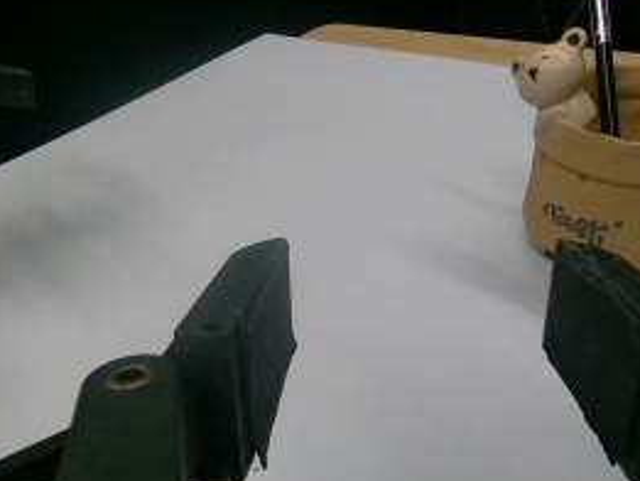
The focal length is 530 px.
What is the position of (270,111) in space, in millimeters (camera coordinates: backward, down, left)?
(-496, -117, 43)

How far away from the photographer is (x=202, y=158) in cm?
45.6

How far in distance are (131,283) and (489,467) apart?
241 mm

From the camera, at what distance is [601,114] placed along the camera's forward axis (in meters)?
0.22

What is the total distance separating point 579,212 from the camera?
0.718 ft

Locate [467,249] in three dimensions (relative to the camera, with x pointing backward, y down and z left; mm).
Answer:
(-283, 5, -80)

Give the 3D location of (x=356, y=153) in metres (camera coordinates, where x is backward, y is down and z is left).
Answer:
(-0.396, -0.064, -0.028)

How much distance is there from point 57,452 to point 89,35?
864 mm

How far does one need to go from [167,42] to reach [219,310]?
908 mm

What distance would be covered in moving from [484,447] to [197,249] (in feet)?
0.73

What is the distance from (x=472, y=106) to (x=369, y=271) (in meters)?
0.19

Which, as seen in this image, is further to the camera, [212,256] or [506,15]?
[506,15]

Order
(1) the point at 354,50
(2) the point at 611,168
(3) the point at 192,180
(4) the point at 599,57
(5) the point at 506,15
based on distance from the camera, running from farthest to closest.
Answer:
1. (5) the point at 506,15
2. (1) the point at 354,50
3. (3) the point at 192,180
4. (4) the point at 599,57
5. (2) the point at 611,168

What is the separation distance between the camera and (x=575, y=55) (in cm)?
20.2

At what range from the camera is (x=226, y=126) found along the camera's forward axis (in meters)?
0.49

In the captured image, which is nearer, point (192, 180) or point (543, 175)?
point (543, 175)

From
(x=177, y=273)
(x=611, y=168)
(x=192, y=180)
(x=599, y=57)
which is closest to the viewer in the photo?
(x=611, y=168)

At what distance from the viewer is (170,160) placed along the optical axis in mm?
467

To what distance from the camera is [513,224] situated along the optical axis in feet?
0.94

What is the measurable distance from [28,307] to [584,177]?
12.85 inches

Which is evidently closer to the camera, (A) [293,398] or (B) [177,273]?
(A) [293,398]

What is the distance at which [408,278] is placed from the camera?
27.7 cm

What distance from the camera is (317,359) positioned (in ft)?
0.82
